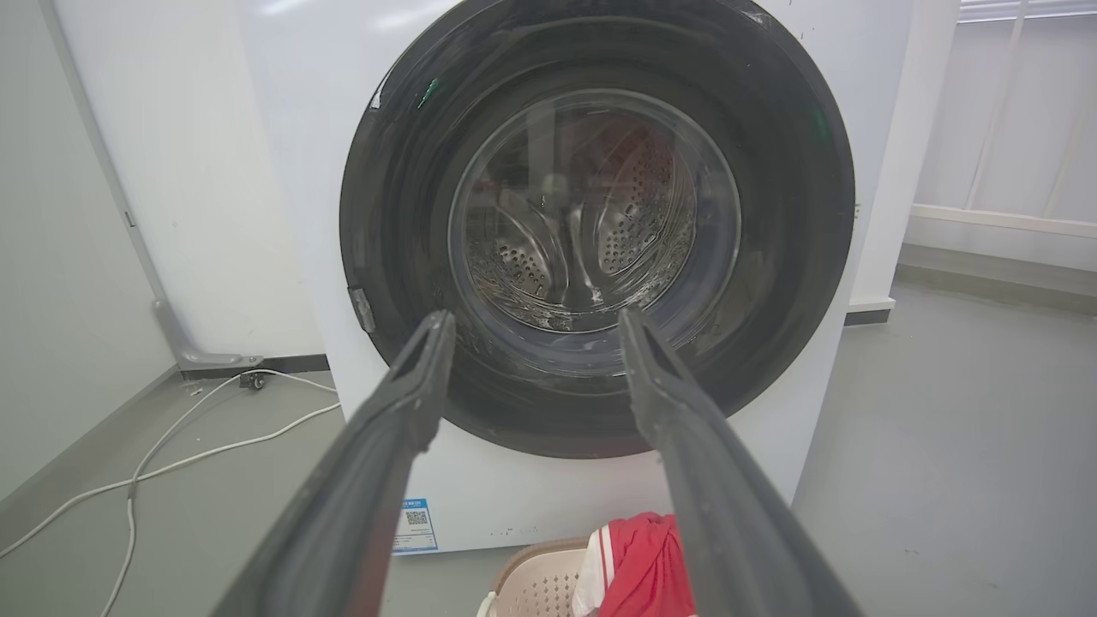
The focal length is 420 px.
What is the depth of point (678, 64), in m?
0.354
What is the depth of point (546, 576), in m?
0.494
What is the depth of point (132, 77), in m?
0.823
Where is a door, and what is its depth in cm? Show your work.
Position in the image: (798, 214)
Edges: (339, 229), (851, 229)
Apparent size = 851 - 339 = 512 px
Actual size ≈ 48.6 cm
Depth = focal length * actual size / apparent size = 420 * 48.6 / 512 = 39.9 cm
